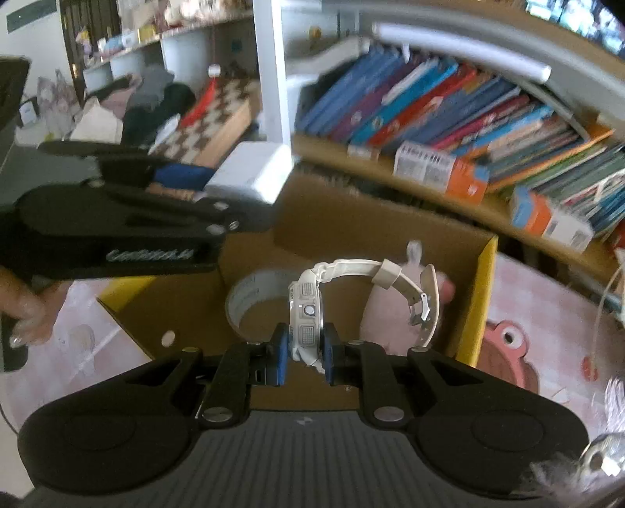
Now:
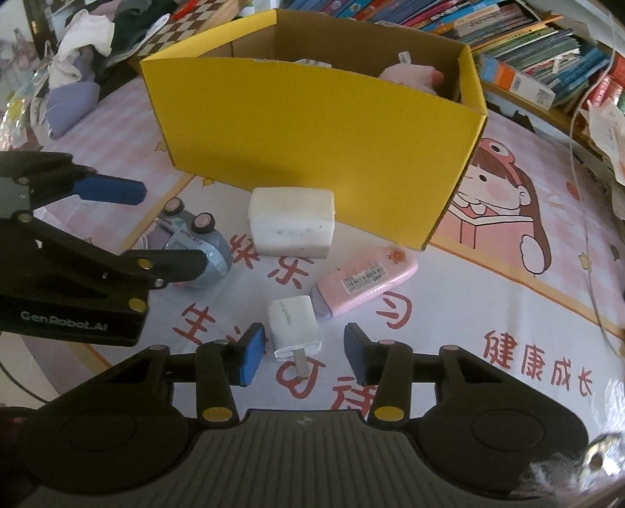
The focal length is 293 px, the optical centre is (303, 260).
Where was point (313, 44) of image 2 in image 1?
[311, 216]
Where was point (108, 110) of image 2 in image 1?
hidden
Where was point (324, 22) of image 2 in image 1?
[322, 193]
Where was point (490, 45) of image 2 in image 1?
[526, 174]
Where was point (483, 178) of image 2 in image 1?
hidden
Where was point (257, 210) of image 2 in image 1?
hidden
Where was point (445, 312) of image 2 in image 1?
out of view
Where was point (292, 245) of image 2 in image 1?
hidden
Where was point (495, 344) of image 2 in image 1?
out of view
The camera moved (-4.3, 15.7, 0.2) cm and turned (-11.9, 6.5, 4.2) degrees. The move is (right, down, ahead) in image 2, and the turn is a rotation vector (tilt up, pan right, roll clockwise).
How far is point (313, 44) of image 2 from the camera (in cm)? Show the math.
Match in image 1: (311, 216)
Lens distortion: too large to triangulate
Depth by eye: about 28.6 cm
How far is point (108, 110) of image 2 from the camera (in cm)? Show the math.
Match in image 1: hidden, so can't triangulate
Depth by eye: about 36.1 cm
